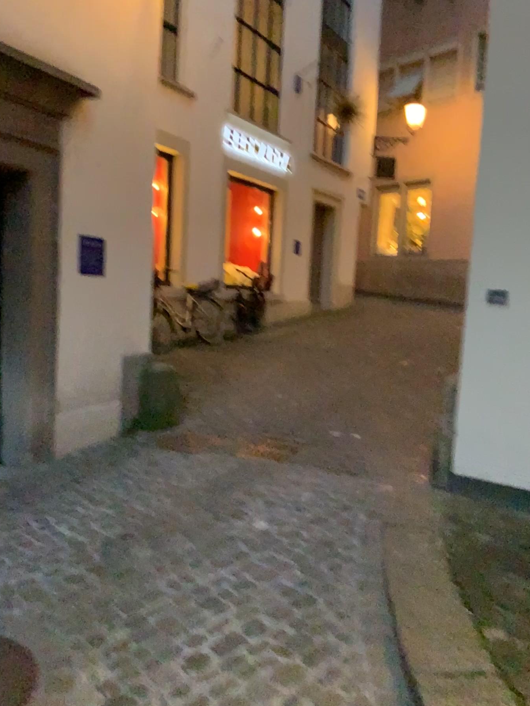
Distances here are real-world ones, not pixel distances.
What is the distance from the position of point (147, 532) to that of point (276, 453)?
6.11 ft

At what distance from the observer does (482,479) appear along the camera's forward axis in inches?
141

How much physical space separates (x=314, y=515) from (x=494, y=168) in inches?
84.5

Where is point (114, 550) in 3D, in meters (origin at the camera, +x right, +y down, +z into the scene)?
(-0.70, 0.92, 2.94)

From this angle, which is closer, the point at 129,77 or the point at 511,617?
the point at 511,617

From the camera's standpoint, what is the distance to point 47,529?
10.4 ft

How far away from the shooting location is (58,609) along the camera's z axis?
2435 millimetres

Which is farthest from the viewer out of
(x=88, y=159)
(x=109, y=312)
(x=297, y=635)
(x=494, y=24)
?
(x=109, y=312)

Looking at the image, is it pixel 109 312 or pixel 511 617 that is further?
pixel 109 312

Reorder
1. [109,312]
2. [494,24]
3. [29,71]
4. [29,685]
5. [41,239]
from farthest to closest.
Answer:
1. [109,312]
2. [41,239]
3. [29,71]
4. [494,24]
5. [29,685]

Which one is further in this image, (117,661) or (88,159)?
(88,159)

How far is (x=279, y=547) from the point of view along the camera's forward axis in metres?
3.01

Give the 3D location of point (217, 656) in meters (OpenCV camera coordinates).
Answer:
(-0.16, 1.05, 2.18)

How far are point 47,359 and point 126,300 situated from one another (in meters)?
0.88

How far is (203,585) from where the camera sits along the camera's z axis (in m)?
2.63

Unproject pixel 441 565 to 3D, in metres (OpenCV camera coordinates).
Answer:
(0.77, 0.93, 2.73)

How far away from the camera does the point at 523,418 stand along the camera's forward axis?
343cm

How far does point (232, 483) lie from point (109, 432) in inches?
55.6

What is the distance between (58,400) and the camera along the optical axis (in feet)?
14.6

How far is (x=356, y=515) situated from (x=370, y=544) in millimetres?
348

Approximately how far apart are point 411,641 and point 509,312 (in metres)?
1.93

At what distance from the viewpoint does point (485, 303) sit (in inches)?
138

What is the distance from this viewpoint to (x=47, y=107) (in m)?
3.95
